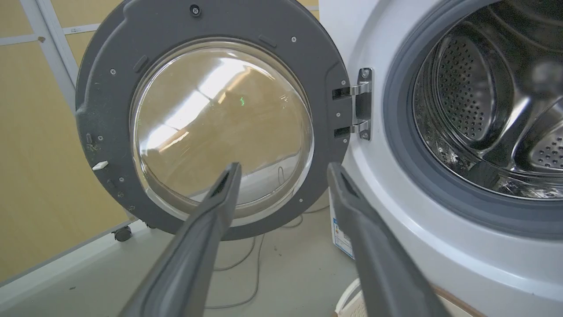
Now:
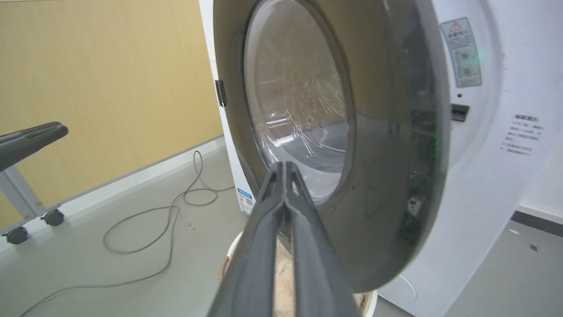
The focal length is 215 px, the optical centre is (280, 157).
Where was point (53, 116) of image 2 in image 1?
hidden
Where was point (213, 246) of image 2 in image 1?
[301, 280]
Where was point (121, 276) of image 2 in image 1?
[209, 296]
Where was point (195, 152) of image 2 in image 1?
[279, 168]
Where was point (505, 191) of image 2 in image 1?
out of view
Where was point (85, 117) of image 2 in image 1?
hidden
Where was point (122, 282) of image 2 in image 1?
[209, 303]
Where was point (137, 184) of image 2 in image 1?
hidden
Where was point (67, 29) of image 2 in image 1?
hidden
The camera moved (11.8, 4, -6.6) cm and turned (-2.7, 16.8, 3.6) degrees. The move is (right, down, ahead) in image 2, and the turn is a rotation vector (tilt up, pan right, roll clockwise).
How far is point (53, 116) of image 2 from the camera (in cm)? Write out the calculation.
Same point in image 1: hidden, so can't triangulate
Estimated depth ~ 72.8 cm
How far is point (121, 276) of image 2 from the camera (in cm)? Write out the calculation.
Same point in image 1: (209, 296)
Lens distortion: too large to triangulate
Estimated depth ~ 61.3 cm
